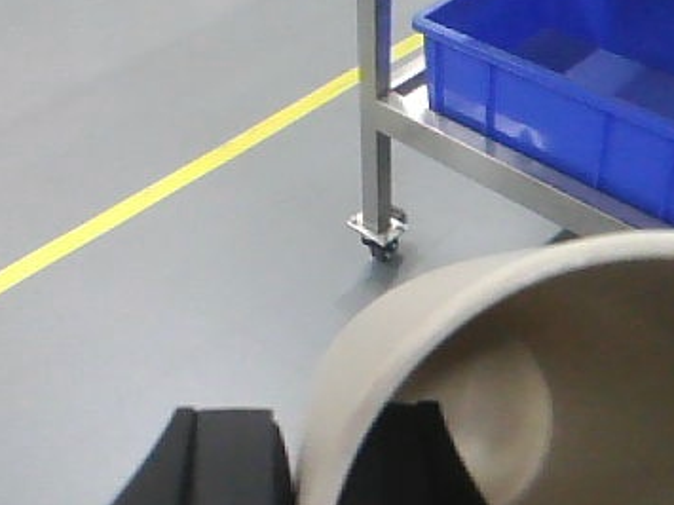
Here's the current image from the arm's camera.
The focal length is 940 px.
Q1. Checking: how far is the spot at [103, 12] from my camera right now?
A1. About 258.1 cm.

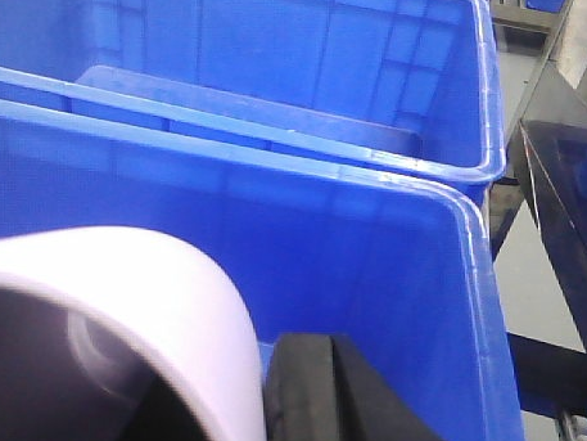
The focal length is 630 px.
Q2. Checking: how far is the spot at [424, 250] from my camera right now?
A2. About 37.9 cm.

